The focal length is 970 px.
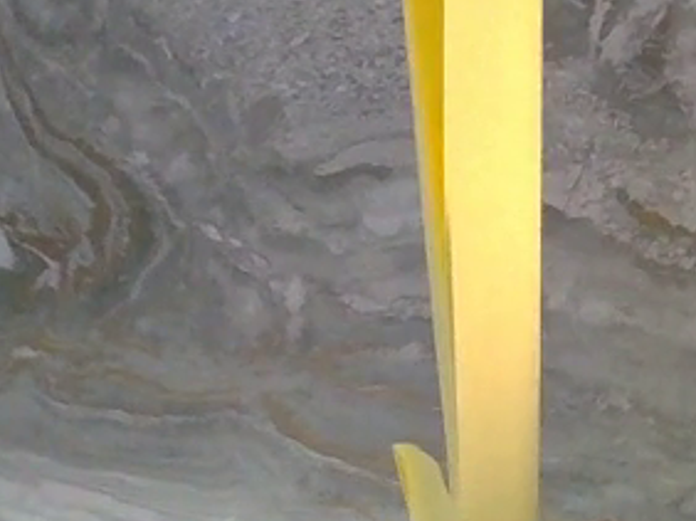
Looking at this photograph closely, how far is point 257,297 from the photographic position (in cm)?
26.1

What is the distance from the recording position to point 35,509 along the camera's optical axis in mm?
276

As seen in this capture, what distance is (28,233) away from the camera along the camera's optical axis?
0.29 metres

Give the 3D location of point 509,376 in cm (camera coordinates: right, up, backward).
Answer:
(1.6, -1.2, -9.7)

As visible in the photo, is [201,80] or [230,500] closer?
[230,500]

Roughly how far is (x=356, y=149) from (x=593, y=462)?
0.332 feet

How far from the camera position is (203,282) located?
269 mm

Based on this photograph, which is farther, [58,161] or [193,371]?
[58,161]

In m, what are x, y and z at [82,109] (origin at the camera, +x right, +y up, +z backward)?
(-0.078, 0.045, -0.295)

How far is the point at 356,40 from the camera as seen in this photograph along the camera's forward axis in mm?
264

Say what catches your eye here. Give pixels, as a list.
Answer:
- folded yellow paper (494, 80)

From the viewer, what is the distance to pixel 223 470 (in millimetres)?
256

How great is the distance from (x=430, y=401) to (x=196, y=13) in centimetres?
13.4

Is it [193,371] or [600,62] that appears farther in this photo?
[193,371]

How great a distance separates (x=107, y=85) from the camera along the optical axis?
0.964 ft

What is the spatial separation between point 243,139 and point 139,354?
6.5 centimetres

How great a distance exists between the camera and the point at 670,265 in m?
0.22

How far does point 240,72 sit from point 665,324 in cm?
13.7
